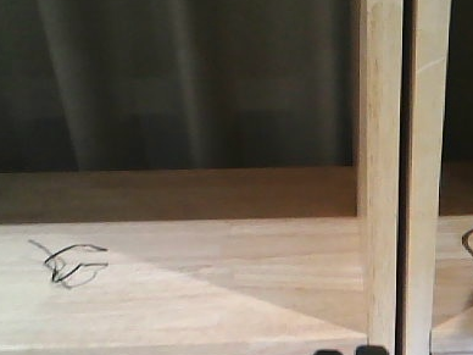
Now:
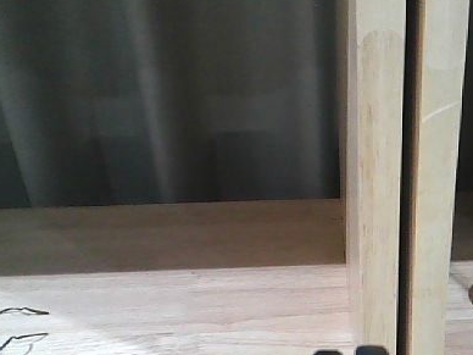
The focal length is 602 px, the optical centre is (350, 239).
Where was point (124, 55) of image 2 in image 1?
[164, 38]
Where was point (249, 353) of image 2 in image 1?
[276, 280]
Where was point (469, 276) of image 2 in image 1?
[464, 226]
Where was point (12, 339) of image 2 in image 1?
[79, 267]
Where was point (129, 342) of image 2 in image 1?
[176, 271]
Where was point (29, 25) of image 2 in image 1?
[82, 11]
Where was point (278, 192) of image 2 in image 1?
[297, 163]
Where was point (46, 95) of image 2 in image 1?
[95, 74]
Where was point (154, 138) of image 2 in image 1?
[188, 113]
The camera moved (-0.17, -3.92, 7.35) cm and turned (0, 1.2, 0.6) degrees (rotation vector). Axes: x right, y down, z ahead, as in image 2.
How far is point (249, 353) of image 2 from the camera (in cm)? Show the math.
In image 1: (276, 280)
Lens distortion: small
Corrected for the turn = (276, 280) rotated by (0, -1.2, -0.6) degrees = (264, 281)
Disparity in y = 281 − 353 = -72 px
Pixels from centre = 281 − 239 = 42 px
Depth = (focal length × move down − pixels from centre × move ahead) ÷ disparity = (602 × (-3.92) − 42 × 7.35) ÷ (-72) = (-2359.84 − 308.7) ÷ (-72) = -2668.54 ÷ (-72) = 37.1 cm
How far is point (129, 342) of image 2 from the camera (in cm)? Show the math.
In image 1: (176, 271)
Lens distortion: small
Corrected for the turn = (176, 271) rotated by (0, -1.2, -0.6) degrees = (163, 273)
Disparity in y = 273 − 342 = -69 px
Pixels from centre = 273 − 239 = 34 px
Depth = (focal length × move down − pixels from centre × move ahead) ÷ disparity = (602 × (-3.92) − 34 × 7.35) ÷ (-69) = (-2359.84 − 249.9) ÷ (-69) = -2609.74 ÷ (-69) = 37.8 cm
